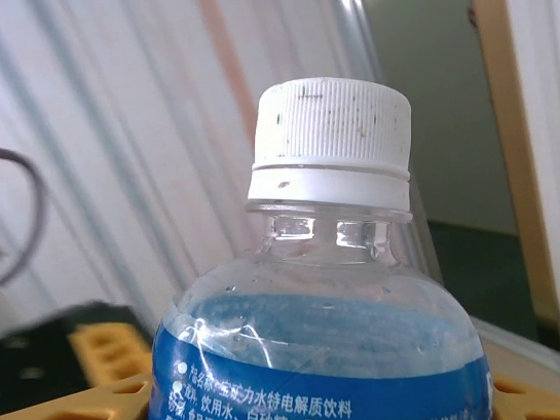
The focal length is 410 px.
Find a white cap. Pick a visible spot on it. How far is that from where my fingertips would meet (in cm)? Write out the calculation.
Where the fingertips would meet: at (317, 388), depth ≈ 9.4 cm
White cap: at (333, 135), depth ≈ 6.7 cm
Ahead = object depth − fingertip depth = 6.7 − 9.4 = -2.7 cm
Right of the fingertips ≈ 0.3 cm
Down from the fingertips ≈ -5.2 cm
Straight-line distance = √(ahead² + right² + down²) = √((-2.7)² + 0.3² + (-5.2)²) = 5.9 cm
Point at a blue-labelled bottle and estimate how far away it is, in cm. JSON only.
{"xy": [320, 368], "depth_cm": 5.2}
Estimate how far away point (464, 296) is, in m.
2.325
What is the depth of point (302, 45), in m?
0.713
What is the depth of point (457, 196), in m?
2.944
